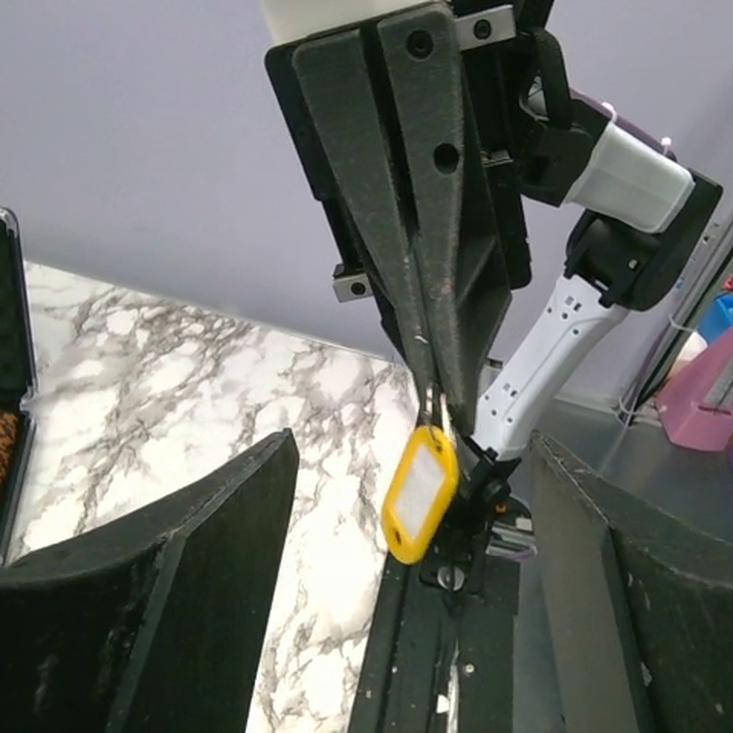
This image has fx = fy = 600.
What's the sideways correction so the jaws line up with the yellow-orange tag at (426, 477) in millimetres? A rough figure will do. 4 to the right
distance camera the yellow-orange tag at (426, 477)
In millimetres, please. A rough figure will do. 168
